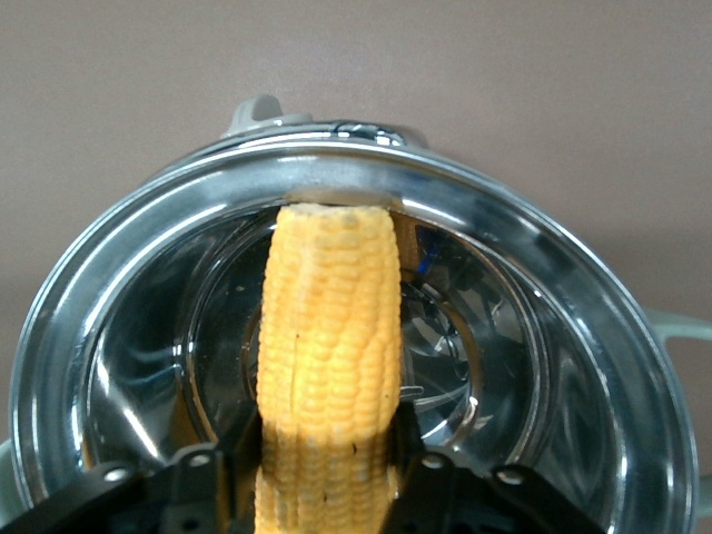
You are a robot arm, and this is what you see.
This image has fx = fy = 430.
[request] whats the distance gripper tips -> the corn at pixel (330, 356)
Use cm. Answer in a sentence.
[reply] The straight-line distance between the gripper tips and the corn at pixel (330, 356) is 4.3 centimeters.
